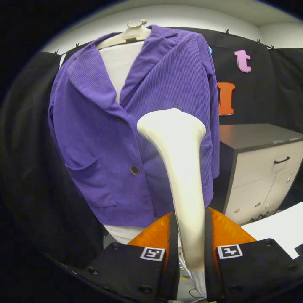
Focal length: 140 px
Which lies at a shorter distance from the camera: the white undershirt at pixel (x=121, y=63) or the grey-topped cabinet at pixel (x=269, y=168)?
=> The white undershirt.
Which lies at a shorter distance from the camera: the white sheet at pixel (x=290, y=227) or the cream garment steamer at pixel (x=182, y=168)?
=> The cream garment steamer.
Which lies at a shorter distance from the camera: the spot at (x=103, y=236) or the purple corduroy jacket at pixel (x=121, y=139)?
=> The purple corduroy jacket at pixel (x=121, y=139).
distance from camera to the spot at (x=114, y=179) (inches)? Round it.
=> 13 inches.
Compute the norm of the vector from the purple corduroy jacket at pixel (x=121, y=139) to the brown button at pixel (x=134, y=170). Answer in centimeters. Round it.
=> 8 centimeters.
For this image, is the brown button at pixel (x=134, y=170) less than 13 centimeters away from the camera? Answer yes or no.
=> No.
